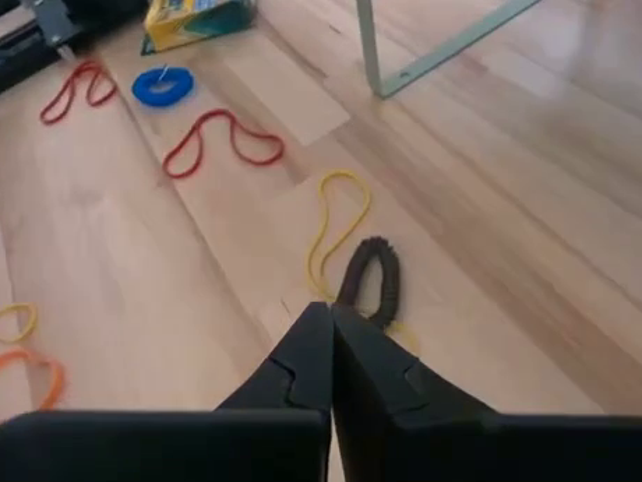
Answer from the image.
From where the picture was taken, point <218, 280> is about 0.280 m away.
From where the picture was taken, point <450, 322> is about 0.237 m away.
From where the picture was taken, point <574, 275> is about 0.237 m away.
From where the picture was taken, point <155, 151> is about 0.357 m away.
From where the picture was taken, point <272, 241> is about 0.287 m away.
